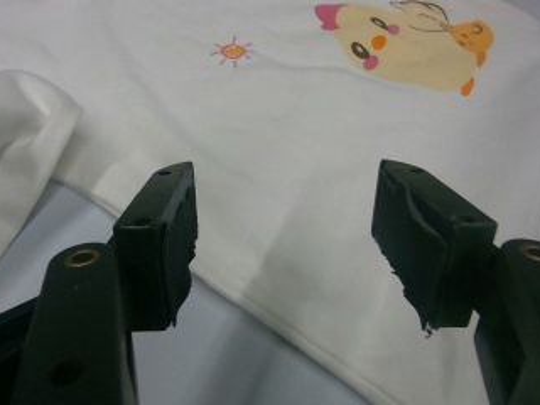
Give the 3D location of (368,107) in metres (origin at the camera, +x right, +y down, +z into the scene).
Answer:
(0.054, -0.052, 0.201)

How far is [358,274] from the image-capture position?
0.494ft

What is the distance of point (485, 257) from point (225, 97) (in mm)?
150

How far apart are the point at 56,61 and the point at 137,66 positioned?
40 millimetres

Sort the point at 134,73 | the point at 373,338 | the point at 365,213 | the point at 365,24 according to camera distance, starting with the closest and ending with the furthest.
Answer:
the point at 373,338 → the point at 365,213 → the point at 134,73 → the point at 365,24

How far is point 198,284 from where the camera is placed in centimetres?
14.2

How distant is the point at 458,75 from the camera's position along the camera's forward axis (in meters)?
0.23

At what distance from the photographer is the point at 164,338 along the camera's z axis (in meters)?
0.13

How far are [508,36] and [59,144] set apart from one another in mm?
284

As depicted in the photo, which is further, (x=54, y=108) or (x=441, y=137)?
(x=441, y=137)

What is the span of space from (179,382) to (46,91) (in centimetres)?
13.1

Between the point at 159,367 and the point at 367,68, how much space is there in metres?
0.19

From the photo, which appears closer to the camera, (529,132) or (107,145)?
(107,145)

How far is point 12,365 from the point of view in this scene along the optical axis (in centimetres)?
6.2

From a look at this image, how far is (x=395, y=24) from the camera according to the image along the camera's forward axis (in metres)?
0.24

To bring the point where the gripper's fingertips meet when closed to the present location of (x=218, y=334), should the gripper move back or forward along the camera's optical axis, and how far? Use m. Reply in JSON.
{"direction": "forward", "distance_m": 0.026}

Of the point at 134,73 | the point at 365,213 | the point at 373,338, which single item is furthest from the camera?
the point at 134,73

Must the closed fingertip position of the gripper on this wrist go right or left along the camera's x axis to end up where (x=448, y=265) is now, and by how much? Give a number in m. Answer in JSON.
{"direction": "right", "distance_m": 0.034}

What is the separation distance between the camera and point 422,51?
0.23m

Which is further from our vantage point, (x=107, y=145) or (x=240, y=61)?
(x=240, y=61)

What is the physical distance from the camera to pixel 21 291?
0.436 ft

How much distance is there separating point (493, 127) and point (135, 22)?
8.39 inches

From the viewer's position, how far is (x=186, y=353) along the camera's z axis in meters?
0.13

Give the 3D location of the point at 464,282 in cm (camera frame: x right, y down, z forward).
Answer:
(4.0, 1.7, 7.6)

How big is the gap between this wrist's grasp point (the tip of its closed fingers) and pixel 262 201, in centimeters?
5.5

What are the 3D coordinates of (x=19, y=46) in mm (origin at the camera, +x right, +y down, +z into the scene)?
(-130, -81, 185)

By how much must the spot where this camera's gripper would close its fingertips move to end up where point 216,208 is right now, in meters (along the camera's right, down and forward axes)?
(-0.025, 0.007, 0.050)
